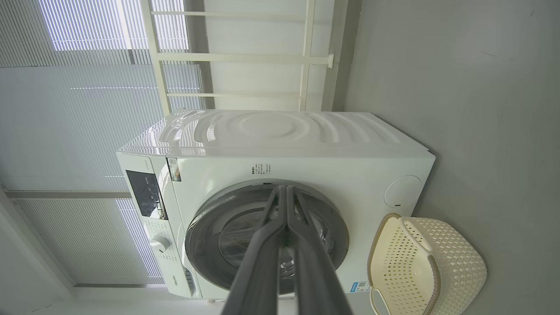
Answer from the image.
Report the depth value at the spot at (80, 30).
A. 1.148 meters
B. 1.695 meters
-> A
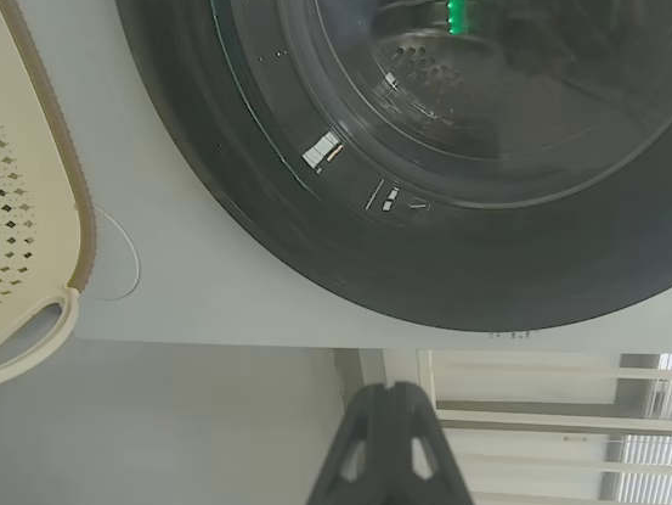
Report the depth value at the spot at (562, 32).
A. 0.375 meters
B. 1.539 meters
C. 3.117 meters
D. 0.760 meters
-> A
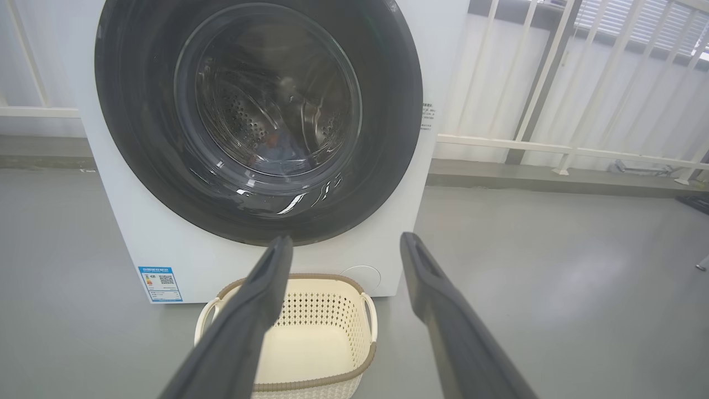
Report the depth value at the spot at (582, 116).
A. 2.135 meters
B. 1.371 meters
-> B
